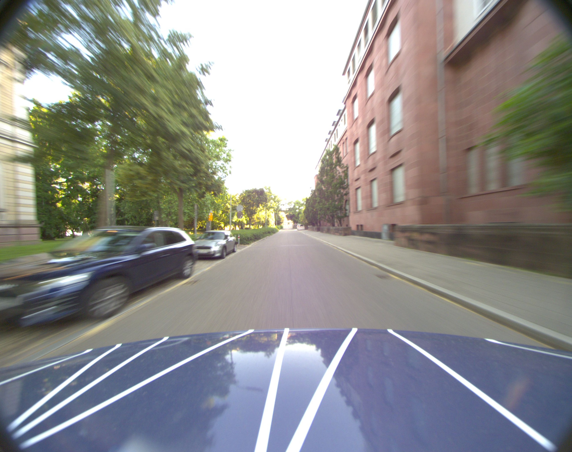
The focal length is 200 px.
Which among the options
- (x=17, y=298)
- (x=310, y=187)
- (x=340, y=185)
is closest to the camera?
(x=17, y=298)

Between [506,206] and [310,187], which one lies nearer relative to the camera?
[506,206]

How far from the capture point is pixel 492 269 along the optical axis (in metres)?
5.70

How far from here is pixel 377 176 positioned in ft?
50.2

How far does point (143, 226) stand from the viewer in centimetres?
5670

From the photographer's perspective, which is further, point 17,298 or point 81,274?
point 81,274

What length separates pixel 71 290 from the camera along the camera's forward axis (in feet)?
10.4

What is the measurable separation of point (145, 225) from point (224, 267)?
61009 mm

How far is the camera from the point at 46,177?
3414 centimetres

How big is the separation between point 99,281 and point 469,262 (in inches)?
375

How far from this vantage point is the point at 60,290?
311 centimetres

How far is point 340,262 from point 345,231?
43.2 ft

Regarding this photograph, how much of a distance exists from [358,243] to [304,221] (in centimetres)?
5298

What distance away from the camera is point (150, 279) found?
15.6ft

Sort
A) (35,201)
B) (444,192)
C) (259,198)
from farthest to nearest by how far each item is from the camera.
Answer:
(259,198) > (35,201) > (444,192)

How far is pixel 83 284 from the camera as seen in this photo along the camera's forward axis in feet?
10.6

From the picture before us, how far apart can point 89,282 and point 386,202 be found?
14.9 m

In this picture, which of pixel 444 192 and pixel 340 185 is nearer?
pixel 444 192

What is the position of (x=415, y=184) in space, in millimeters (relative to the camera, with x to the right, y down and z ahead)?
(6732, -2314, 10559)

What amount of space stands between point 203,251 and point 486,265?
416 inches

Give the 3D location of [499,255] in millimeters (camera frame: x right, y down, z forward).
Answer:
(5825, 740, 5507)

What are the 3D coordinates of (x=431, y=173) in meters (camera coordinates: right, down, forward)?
(7.29, -2.78, 10.15)

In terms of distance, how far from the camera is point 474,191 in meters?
9.88
